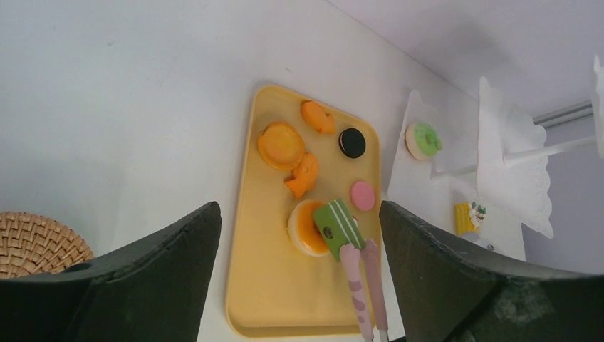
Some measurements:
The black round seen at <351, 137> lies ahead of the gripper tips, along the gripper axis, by 25.8 cm.
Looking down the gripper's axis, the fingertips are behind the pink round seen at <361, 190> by 18.9 cm.
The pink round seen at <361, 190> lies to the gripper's right.
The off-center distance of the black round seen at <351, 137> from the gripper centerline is 7.6 cm to the right.
